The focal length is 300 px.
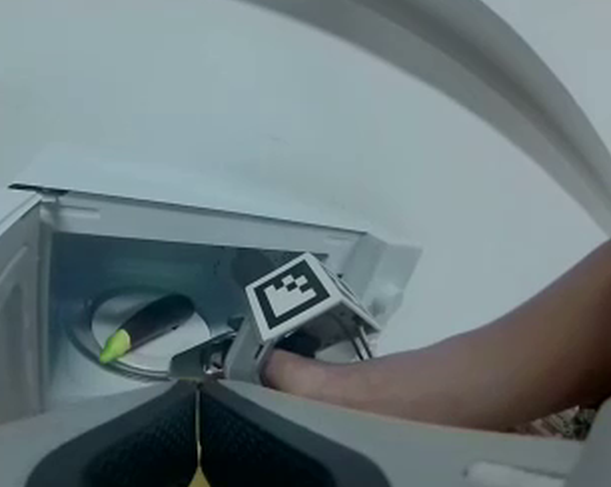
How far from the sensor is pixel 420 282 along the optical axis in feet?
3.00

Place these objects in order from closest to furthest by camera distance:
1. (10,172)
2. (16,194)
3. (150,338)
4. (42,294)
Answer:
(16,194) < (42,294) < (150,338) < (10,172)

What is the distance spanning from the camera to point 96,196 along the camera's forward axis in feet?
0.54

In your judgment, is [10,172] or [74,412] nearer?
[74,412]

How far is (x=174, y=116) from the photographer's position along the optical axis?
51.3 centimetres

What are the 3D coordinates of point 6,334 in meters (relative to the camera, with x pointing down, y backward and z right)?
(0.052, -0.104, -0.152)

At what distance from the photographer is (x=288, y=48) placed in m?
0.56

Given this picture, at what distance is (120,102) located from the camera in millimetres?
461

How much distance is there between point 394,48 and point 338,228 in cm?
56.1

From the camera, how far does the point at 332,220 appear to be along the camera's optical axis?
352 mm

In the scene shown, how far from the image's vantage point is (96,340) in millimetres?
297

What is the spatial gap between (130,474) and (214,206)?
20.1 centimetres

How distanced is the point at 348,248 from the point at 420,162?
0.52 m

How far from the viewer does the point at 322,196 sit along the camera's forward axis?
2.285 ft

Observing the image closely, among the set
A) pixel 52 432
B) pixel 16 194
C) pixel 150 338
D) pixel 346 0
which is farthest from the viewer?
pixel 346 0

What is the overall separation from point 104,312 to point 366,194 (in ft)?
2.01

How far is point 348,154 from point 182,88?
384 mm

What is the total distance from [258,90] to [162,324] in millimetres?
475

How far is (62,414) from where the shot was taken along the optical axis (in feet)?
0.20

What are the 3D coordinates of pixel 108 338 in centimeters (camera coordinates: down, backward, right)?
(12.0, -29.9, -22.8)

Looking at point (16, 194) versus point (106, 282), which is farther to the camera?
point (106, 282)

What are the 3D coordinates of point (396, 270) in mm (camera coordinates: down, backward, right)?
(33, -397, 115)

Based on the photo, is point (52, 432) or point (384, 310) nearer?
point (52, 432)
